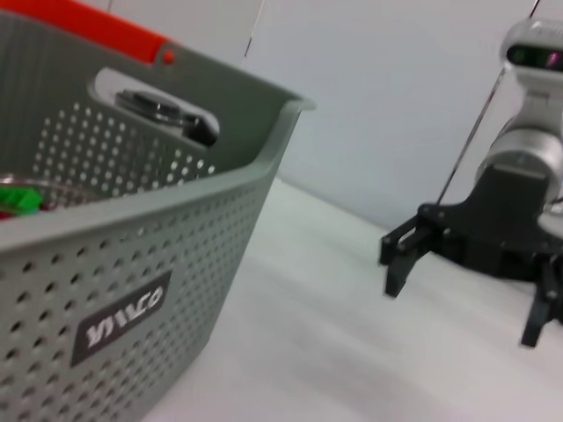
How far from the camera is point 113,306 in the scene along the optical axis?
0.654ft

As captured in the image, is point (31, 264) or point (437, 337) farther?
point (437, 337)

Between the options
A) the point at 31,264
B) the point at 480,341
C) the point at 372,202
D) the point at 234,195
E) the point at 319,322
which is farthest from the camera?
the point at 372,202

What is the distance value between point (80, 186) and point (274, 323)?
19.1 cm

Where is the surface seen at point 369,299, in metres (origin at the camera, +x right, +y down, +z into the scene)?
(0.099, 0.090, 0.566)

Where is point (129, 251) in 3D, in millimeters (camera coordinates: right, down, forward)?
(-52, 13, 191)

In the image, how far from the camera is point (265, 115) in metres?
0.36

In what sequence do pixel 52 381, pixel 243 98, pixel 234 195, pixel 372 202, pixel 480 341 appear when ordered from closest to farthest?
1. pixel 52 381
2. pixel 234 195
3. pixel 243 98
4. pixel 480 341
5. pixel 372 202

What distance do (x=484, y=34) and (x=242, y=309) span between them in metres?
0.56

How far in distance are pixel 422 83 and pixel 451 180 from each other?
15.1 centimetres

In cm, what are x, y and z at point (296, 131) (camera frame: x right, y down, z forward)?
(3.4, -13.8, 88.7)

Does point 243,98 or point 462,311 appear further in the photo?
point 462,311

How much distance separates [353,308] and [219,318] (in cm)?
16.2

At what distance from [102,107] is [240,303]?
19.4cm

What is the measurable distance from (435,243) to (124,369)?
0.23m

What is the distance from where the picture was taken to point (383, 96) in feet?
2.71

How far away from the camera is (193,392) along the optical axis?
0.33 metres

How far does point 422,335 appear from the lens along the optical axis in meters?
0.53

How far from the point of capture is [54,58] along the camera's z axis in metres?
0.41

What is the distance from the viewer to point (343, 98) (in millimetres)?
849

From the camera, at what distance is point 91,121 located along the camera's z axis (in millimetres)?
412

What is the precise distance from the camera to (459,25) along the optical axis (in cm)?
77.0

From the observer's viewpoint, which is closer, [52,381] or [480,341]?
[52,381]
